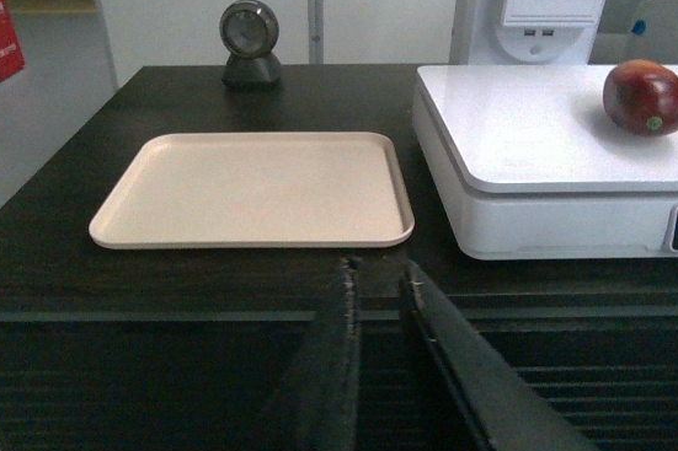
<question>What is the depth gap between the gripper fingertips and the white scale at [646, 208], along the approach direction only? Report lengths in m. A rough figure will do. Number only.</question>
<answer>0.24</answer>
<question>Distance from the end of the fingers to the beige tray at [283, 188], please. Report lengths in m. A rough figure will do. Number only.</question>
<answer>0.44</answer>
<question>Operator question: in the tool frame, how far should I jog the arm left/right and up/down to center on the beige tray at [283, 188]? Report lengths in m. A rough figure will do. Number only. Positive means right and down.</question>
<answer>(-0.06, 0.22)</answer>
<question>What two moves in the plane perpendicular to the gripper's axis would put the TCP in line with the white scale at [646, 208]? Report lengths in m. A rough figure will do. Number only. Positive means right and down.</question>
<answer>(0.24, 0.15)</answer>
